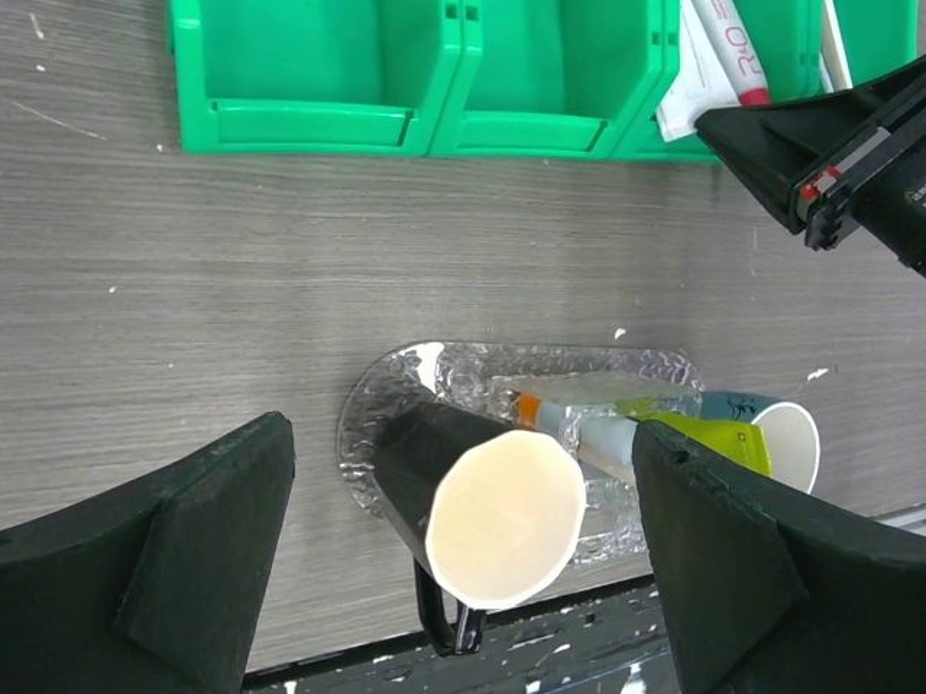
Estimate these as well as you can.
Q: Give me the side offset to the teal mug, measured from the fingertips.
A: 0.199 metres to the right
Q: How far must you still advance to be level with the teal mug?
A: 0.135 metres
